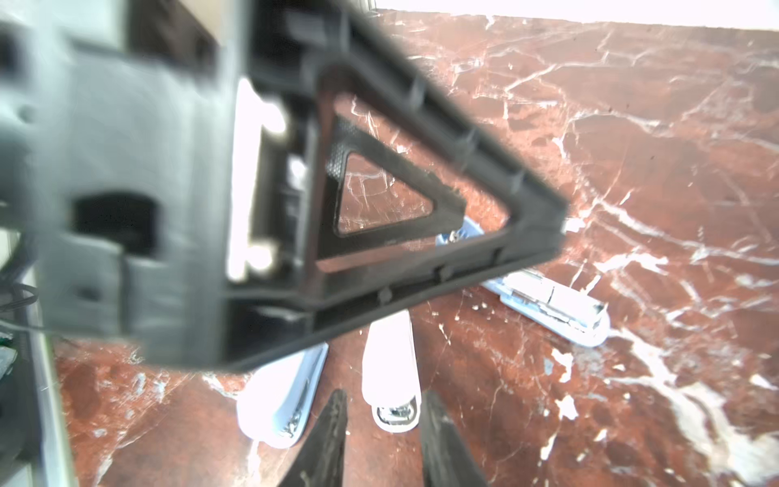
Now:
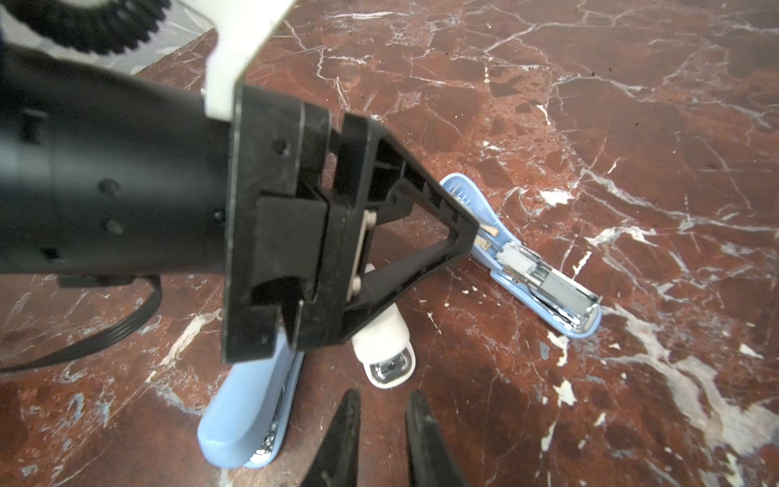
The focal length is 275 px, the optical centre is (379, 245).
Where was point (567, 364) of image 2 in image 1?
[569, 381]
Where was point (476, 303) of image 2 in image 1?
[485, 319]
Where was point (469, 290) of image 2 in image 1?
[478, 306]
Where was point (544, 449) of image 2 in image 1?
[543, 458]
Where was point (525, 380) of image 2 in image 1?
[528, 392]
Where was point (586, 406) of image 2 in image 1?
[587, 421]
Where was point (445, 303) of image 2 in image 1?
[455, 317]
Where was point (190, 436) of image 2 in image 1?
[227, 417]
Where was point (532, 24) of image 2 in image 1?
[552, 64]
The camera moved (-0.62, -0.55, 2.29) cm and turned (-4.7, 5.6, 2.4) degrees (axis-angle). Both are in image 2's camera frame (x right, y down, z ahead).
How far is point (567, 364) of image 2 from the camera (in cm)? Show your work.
Same point in image 1: (569, 381)
Lens distortion: small, but non-square pixels can throw off triangulation
Depth: about 14.6 cm
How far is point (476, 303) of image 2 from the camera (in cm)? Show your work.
Same point in image 1: (485, 319)
Lens distortion: small
Corrected for the turn = (485, 319) rotated by (4.7, -5.6, -2.4) degrees = (456, 290)
Parallax in x = 456 - 476 = -20 px
Pixels from centre = 456 - 379 = 77 px
Depth = (focal length * move right - pixels from centre * move ahead) / parallax = (275 * (-0.62) - 77 * 2.29) / (-20) = (-170.5 - 176.33) / (-20) = -346.83 / (-20) = 17.3 cm
